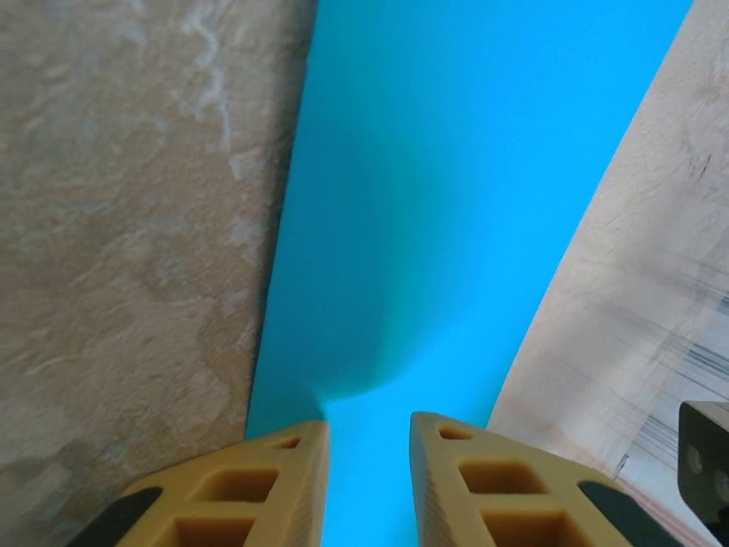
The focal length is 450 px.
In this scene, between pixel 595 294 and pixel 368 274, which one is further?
pixel 595 294

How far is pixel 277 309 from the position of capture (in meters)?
0.069

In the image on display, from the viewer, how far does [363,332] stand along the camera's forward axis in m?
0.085

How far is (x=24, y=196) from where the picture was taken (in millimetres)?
42

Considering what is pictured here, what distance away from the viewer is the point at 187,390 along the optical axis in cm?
6.5

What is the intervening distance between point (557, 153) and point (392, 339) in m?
0.058

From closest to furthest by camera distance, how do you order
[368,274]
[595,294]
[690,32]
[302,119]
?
[302,119]
[368,274]
[690,32]
[595,294]

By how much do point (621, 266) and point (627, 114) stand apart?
82 millimetres

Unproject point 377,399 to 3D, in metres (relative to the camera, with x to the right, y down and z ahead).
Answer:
(0.004, 0.029, 0.100)

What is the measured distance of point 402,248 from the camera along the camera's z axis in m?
0.082

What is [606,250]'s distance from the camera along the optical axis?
0.158 m

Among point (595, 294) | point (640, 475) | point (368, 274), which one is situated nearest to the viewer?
point (368, 274)

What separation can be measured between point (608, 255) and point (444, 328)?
0.095 meters

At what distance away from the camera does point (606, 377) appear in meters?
0.263

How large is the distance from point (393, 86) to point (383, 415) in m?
0.073

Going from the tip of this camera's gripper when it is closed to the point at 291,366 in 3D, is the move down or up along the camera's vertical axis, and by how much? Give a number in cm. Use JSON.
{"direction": "up", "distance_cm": 1.8}

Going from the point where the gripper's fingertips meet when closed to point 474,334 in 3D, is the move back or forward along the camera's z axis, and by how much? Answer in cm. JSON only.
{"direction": "forward", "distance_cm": 2.2}

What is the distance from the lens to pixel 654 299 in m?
0.251

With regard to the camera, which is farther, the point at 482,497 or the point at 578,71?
the point at 578,71

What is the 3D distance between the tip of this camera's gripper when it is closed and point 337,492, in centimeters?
2.6

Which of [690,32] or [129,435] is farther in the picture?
[690,32]

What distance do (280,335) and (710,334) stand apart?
0.643 m

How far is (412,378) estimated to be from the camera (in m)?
0.106

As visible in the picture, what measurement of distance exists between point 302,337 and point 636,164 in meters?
0.125

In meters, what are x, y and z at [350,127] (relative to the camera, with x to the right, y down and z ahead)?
(-0.001, -0.020, 0.062)

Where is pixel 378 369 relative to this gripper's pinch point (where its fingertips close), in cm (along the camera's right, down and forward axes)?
(0.3, -1.3, 0.1)

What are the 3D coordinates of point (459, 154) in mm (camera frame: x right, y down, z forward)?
(18, -21, 80)
